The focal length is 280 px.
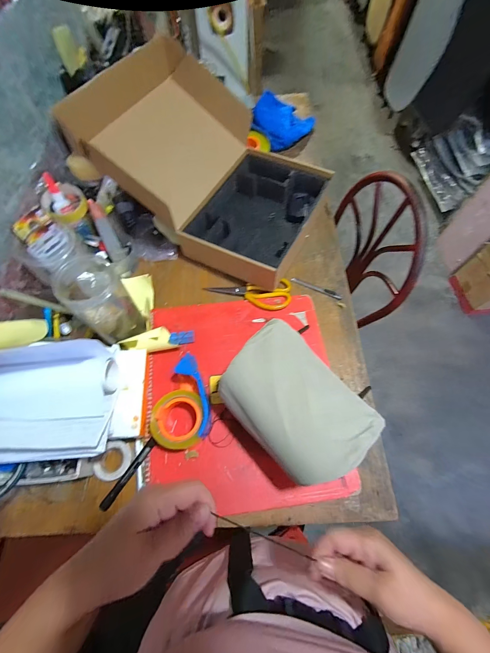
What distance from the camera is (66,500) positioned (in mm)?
493

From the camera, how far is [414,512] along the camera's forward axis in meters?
1.081

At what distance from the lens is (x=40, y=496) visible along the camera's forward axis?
488 mm

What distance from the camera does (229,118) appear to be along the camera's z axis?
0.723 metres

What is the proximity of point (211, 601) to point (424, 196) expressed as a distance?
2.165 metres

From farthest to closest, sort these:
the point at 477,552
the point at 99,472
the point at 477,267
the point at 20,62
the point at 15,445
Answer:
the point at 477,267
the point at 477,552
the point at 20,62
the point at 99,472
the point at 15,445

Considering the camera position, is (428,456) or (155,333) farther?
(428,456)

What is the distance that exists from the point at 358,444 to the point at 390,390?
932 millimetres

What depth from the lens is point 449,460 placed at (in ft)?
3.737

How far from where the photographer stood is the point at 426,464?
1.136m

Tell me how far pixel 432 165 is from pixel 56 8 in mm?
1878

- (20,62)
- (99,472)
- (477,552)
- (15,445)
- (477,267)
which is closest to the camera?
(15,445)

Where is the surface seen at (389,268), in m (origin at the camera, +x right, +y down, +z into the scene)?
(0.775, -0.311, 1.500)

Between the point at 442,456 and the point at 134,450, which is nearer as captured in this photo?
the point at 134,450

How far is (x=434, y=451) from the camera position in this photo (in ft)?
3.765

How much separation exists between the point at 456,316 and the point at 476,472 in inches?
28.31

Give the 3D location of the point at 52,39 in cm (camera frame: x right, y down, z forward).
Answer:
(-46.5, -69.5, 67.5)

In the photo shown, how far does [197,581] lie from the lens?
0.349 meters

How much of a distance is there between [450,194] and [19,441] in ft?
6.923

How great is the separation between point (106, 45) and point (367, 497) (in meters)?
1.368

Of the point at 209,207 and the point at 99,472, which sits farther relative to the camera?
the point at 209,207

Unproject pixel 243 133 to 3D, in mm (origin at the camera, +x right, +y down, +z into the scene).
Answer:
(-5, -515, 744)

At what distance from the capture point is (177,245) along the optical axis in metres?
0.695
